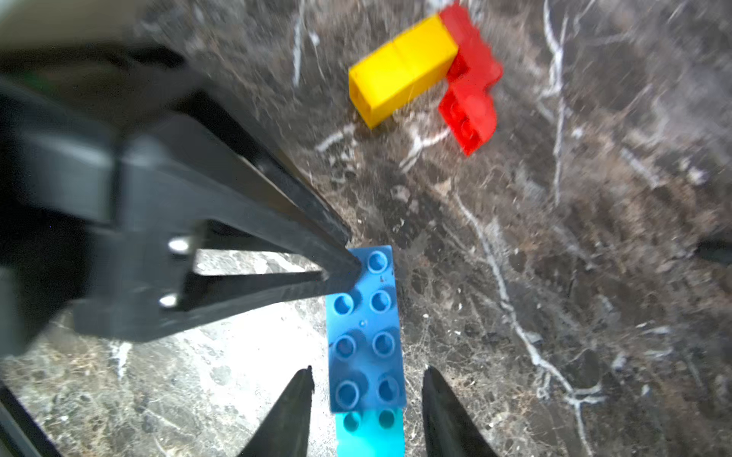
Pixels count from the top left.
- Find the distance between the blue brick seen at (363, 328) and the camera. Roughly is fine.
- From the look of it, the blue brick seen at (363, 328) is 11 cm from the camera.
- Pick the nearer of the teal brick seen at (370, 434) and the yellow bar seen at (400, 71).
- Of the teal brick seen at (370, 434) and the yellow bar seen at (400, 71), nearest the camera position is the teal brick.
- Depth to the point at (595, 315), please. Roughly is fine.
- Measured from the camera, the point at (595, 315) is 22 cm away.
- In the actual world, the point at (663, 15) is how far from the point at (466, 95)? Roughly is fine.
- Straight-line distance, the point at (663, 15) to the point at (466, 95): 21 cm.
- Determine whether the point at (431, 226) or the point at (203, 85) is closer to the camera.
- In the depth comparison of the point at (431, 226) and the point at (203, 85), the closer one is the point at (203, 85).
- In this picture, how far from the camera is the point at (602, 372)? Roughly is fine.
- From the viewpoint of this photo, the point at (602, 372) is 21 cm away.
